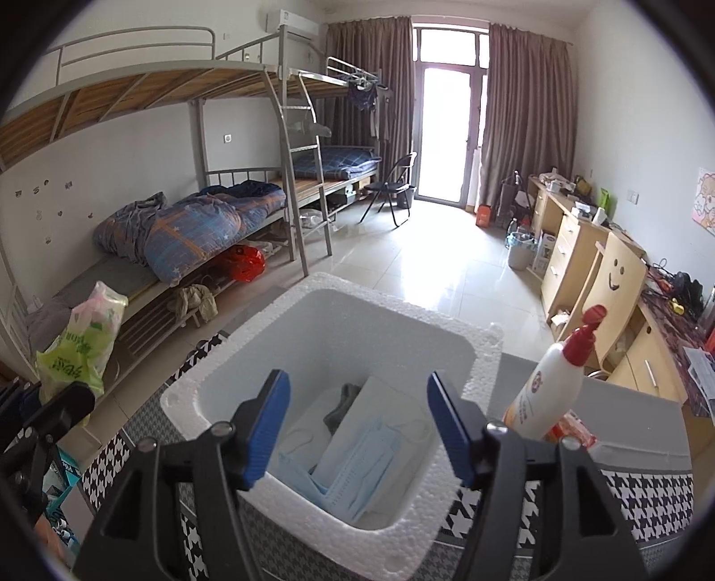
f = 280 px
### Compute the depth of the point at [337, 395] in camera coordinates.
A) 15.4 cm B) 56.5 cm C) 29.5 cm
C

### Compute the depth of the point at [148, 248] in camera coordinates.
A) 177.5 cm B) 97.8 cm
B

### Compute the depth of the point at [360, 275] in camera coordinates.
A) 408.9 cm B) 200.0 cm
B

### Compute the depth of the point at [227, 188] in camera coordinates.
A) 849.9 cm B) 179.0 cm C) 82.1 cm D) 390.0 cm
B

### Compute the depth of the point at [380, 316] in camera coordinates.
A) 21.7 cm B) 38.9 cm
A

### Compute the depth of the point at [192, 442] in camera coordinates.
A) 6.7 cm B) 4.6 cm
A

